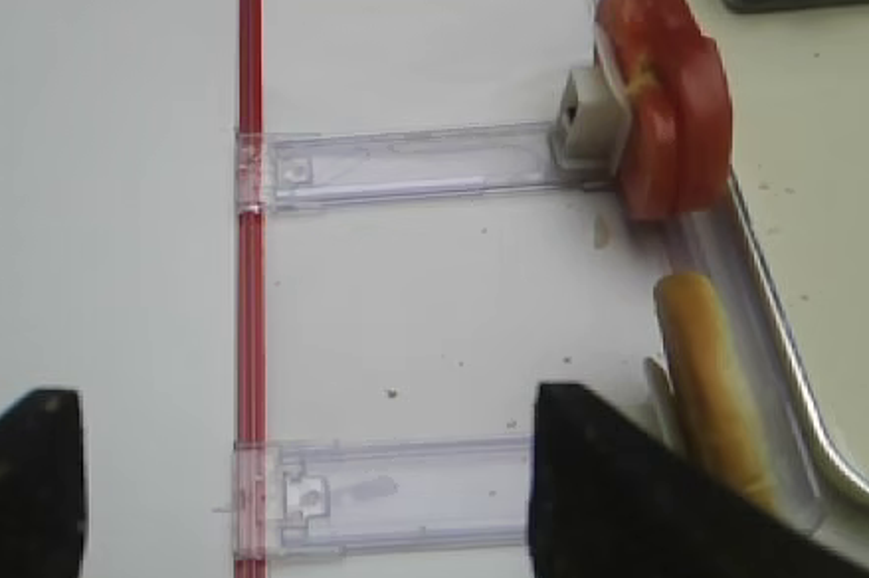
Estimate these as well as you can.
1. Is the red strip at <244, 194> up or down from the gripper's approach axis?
down
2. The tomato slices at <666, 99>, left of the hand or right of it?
right
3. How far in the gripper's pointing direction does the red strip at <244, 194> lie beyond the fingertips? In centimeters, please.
28
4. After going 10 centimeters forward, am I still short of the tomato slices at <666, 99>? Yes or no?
Yes.
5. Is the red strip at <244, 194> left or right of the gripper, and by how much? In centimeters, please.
left 2
